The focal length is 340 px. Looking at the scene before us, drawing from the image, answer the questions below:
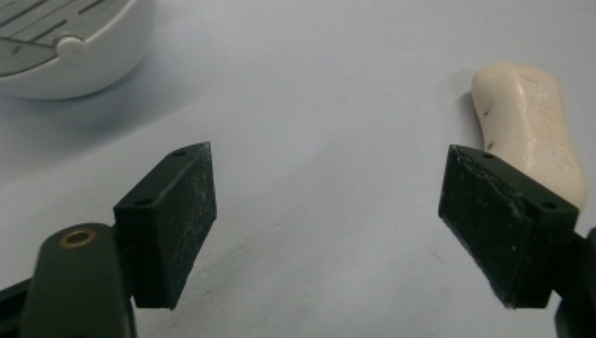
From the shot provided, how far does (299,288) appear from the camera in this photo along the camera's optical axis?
0.144 meters

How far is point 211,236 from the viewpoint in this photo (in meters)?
0.148

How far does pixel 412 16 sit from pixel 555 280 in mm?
210

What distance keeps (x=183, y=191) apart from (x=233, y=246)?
67 mm

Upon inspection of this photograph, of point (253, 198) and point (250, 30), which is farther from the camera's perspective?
point (250, 30)

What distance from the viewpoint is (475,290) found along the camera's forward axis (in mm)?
156

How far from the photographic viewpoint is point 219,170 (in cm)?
16.3

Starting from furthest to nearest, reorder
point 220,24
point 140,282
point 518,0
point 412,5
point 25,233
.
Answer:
point 518,0
point 412,5
point 220,24
point 25,233
point 140,282

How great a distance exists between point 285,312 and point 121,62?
0.434ft

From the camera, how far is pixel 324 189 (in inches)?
6.56

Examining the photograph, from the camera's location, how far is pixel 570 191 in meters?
0.152

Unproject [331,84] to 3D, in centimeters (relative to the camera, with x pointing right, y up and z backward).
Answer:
(1.9, 4.9, -19.7)

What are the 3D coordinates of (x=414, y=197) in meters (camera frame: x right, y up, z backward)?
(0.059, -0.014, -0.172)

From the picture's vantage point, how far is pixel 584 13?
0.271m

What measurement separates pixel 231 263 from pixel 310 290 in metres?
0.035

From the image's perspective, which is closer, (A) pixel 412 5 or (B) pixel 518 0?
(A) pixel 412 5

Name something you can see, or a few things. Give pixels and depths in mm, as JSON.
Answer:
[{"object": "soap", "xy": [533, 134], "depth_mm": 163}]

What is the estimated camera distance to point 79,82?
0.152 metres
